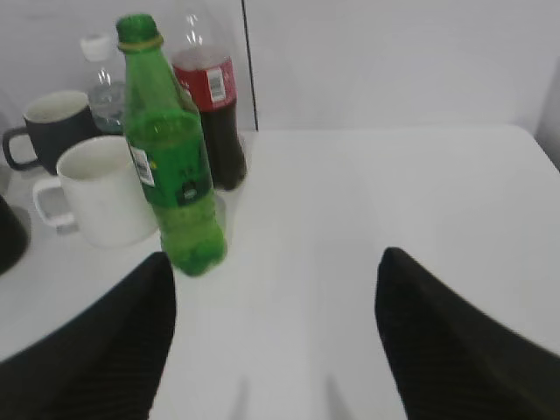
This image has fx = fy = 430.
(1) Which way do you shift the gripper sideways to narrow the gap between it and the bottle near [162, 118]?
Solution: Left.
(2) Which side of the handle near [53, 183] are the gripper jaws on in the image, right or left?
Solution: Right.
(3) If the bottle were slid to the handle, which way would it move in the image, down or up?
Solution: Down.
